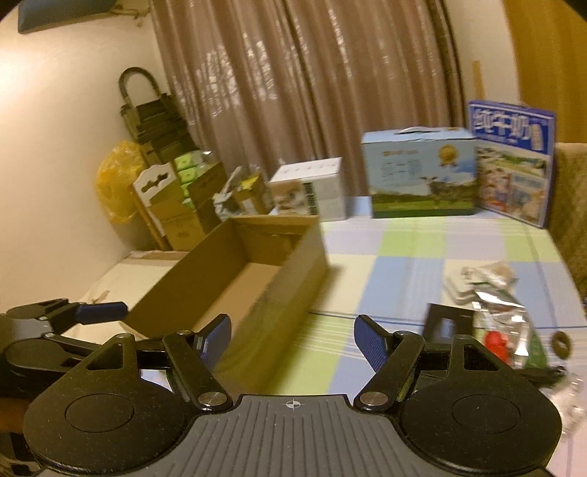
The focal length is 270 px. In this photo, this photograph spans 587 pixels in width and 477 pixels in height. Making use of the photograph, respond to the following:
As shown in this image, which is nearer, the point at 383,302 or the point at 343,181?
the point at 383,302

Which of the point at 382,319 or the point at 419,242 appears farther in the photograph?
the point at 419,242

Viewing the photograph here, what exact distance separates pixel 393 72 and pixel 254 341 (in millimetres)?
1462

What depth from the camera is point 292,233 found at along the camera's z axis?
52.9cm

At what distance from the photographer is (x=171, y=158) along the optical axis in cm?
173.2

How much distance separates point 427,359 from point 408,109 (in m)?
1.524

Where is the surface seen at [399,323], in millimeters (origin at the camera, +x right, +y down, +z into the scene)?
(170, 111, 408)

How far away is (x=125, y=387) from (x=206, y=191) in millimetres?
1363

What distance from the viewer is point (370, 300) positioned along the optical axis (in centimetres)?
46.6

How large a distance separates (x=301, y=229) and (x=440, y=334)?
0.308 metres

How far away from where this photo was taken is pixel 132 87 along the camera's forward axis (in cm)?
143.5

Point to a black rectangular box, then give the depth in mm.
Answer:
[445,324], 331 mm

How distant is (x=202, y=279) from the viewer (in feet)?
1.718

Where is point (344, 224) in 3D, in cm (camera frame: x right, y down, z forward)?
(13.1, -7.6, 69.3)

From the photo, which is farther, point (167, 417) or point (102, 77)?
point (102, 77)

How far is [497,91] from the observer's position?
55.8 centimetres

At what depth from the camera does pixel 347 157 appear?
1.572 metres

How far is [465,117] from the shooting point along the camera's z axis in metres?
1.096
